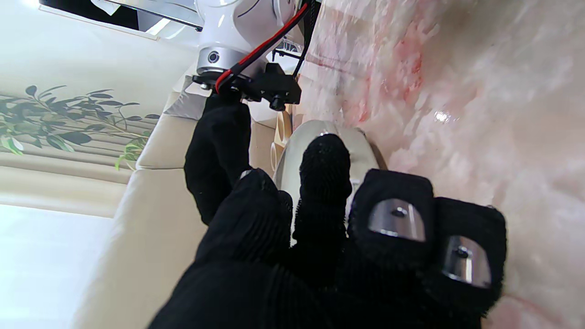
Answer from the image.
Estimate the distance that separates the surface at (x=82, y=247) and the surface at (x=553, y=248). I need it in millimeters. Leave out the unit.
632
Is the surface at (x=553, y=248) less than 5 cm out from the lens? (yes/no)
no
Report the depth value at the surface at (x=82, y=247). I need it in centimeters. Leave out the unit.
45.7
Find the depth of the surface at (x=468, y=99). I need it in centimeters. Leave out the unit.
18.7
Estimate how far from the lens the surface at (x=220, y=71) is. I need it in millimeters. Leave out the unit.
234
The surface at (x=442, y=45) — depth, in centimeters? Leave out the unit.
22.3
